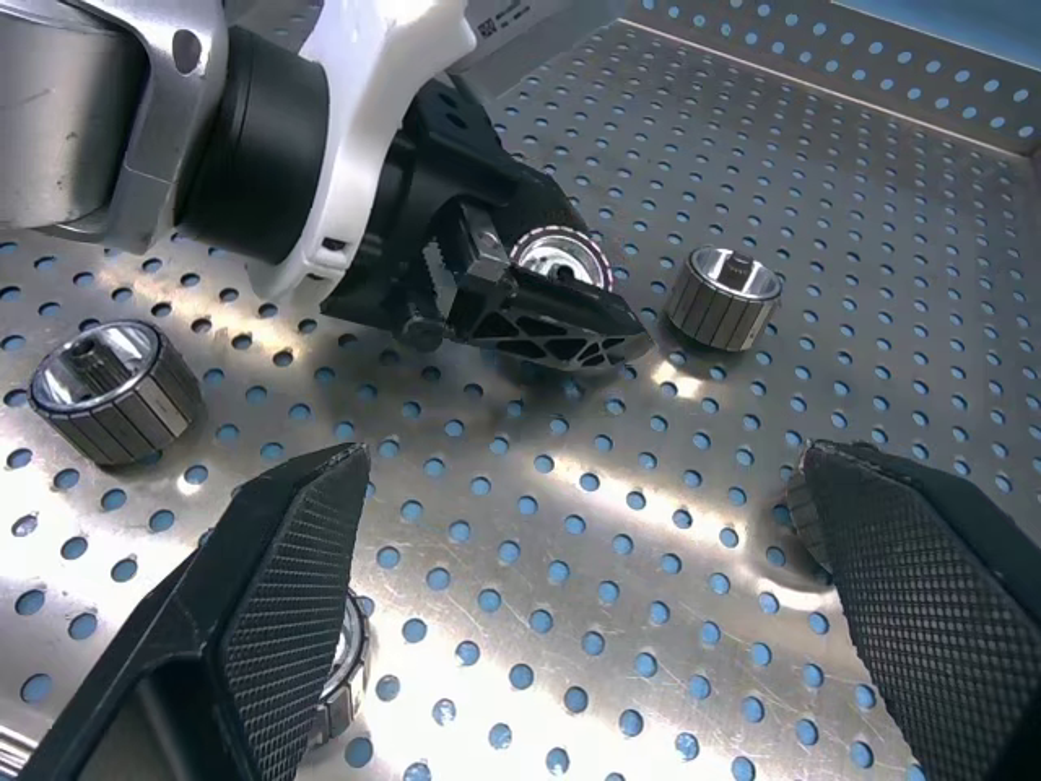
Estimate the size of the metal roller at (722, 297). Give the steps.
Real size ≈ 3.5 cm
Edge pixels: (698, 342), (746, 255)
Apparent size = sqrt((746 - 698)^2 + (342 - 255)^2) = 99 px
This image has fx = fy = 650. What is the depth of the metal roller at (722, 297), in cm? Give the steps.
Distance = focal length * real size / apparent size = 650 * 3.5 / 99 = 23.0 cm
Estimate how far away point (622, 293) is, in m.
0.259
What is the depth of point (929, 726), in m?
0.072
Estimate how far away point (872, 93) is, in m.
0.365
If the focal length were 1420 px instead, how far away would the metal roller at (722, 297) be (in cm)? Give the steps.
Distance = focal length * real size / apparent size = 1420 * 3.5 / 99 = 50.2 cm
